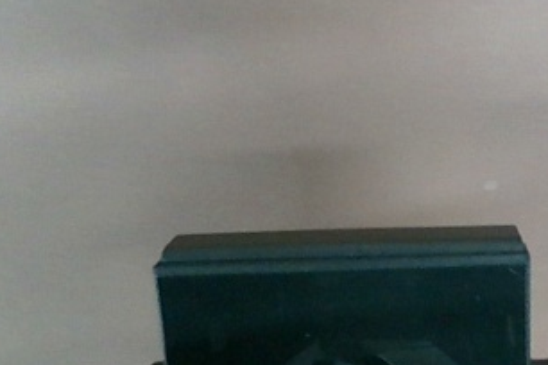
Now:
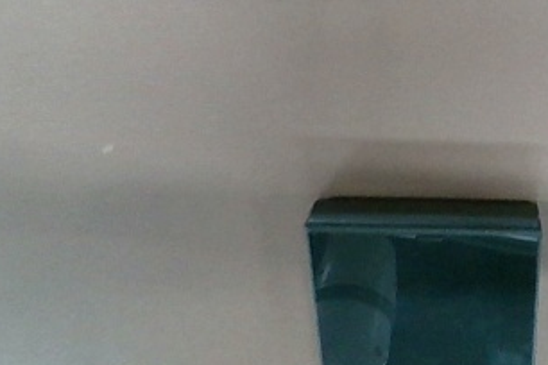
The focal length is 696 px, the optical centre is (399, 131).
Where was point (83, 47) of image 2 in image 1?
[476, 100]
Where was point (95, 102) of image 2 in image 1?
[485, 148]
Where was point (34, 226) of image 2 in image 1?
hidden
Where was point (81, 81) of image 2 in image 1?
[473, 131]
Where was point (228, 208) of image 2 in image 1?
out of view
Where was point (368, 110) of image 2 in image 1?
out of view
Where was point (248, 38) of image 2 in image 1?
out of view
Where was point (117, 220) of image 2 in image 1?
hidden
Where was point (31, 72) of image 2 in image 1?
[425, 133]
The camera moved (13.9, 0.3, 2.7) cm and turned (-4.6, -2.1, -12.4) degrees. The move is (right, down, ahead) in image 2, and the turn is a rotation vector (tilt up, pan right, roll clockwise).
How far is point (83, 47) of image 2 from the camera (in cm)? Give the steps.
Match in image 1: (476, 100)
Lens distortion: small
With the camera's turn undone = (476, 100) rotated by (4.6, 2.1, 12.4) degrees = (513, 64)
Parallax in x = 513 − 83 = 430 px
Pixels from centre = 513 − 399 = 114 px
Depth = (focal length × move right − pixels from centre × move ahead) ÷ parallax = (696 × 13.9 − 114 × 2.7) ÷ 430 = (9674.4 − 307.8) ÷ 430 = 9366.6 ÷ 430 = 21.8 cm
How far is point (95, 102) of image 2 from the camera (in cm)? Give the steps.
Match in image 1: (485, 148)
Lens distortion: small
With the camera's turn undone = (485, 148) rotated by (4.6, 2.1, 12.4) degrees = (511, 113)
Parallax in x = 511 − 95 = 416 px
Pixels from centre = 511 − 399 = 112 px
Depth = (focal length × move right − pixels from centre × move ahead) ÷ parallax = (696 × 13.9 − 112 × 2.7) ÷ 416 = (9674.4 − 302.4) ÷ 416 = 9372 ÷ 416 = 22.5 cm
